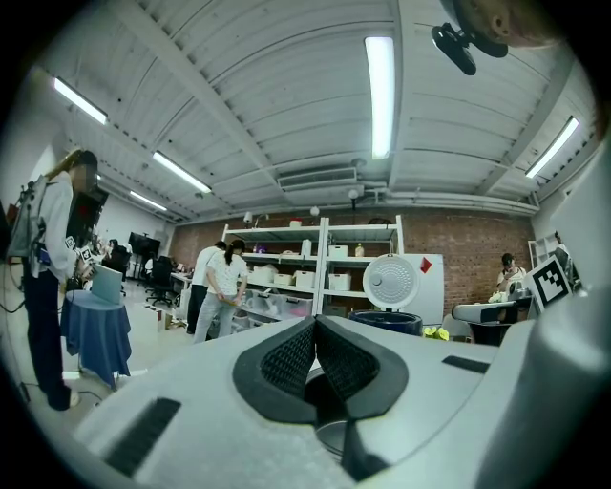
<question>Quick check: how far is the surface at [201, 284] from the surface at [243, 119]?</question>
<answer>Somewhere around 7.3 ft.</answer>
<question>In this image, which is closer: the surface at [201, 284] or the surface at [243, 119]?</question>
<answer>I'd say the surface at [243, 119].</answer>
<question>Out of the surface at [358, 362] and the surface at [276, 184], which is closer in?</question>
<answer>Pretty sure it's the surface at [358, 362].</answer>
